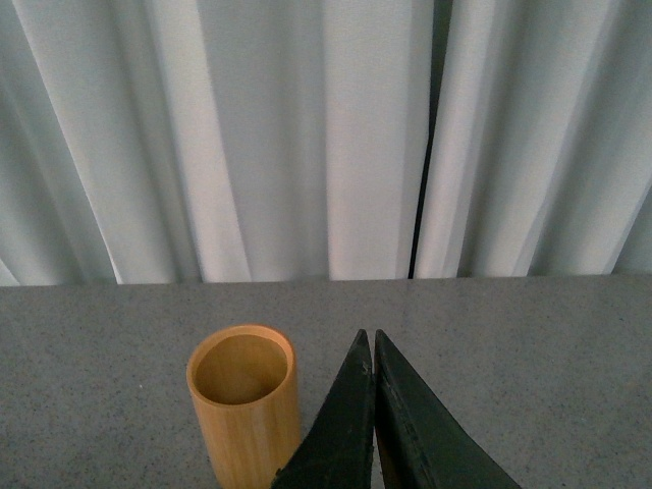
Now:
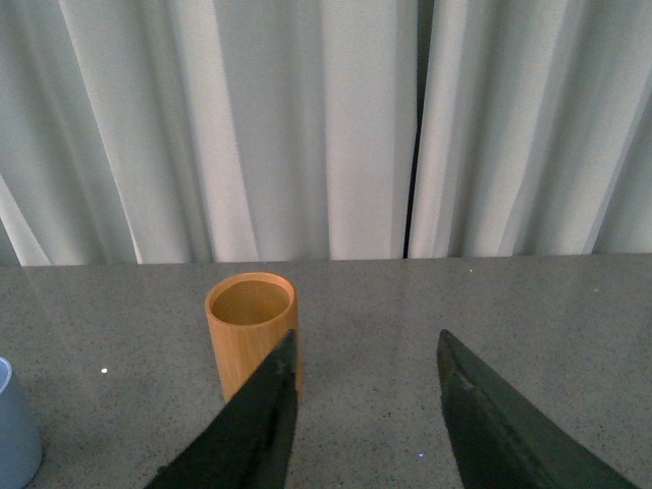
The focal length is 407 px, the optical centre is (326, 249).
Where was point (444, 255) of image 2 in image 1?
[454, 274]
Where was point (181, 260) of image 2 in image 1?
[166, 280]
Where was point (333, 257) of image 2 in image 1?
[333, 277]
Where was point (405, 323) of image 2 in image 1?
[415, 361]
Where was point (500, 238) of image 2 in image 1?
[516, 256]
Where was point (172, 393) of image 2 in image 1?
[152, 455]
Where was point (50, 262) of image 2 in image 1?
[18, 282]
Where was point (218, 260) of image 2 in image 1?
[206, 280]
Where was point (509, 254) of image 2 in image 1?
[525, 273]
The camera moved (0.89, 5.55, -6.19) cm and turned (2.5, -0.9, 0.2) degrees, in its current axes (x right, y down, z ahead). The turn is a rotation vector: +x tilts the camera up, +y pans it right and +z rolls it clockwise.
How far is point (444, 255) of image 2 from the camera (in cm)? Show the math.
Same point in image 1: (454, 274)
Lens distortion: small
Without the rotation = (454, 274) rotated by (-2.5, 0.9, -0.2) degrees = (462, 292)
Parallax in y = 292 - 255 = 37 px
Pixels from centre = 292 - 249 = 43 px
Depth = (focal length × move down - pixels from centre × move ahead) / parallax = (407 × 5.55 - 43 × (-6.19)) / 37 = (2258.85 - (-266.17)) / 37 = 2525.02 / 37 = 68.2 cm
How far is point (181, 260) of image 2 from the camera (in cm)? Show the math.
Same point in image 1: (166, 280)
Lens distortion: small
Without the rotation = (166, 280) rotated by (-2.5, 0.9, -0.2) degrees = (173, 298)
Parallax in y = 298 - 260 = 38 px
Pixels from centre = 298 - 249 = 49 px
Depth = (focal length × move down - pixels from centre × move ahead) / parallax = (407 × 5.55 - 49 × (-6.19)) / 38 = (2258.85 - (-303.31)) / 38 = 2562.16 / 38 = 67.4 cm
